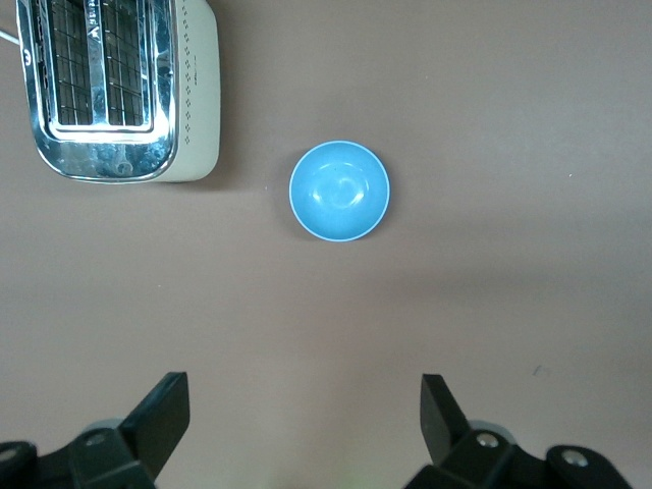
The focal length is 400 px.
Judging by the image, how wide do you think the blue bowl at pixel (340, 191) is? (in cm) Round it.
About 14 centimetres.

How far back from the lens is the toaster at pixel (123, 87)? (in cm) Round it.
About 42 centimetres.

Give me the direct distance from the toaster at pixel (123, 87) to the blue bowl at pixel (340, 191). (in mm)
About 294 millimetres.

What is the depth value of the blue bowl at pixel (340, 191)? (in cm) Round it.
About 57 centimetres.

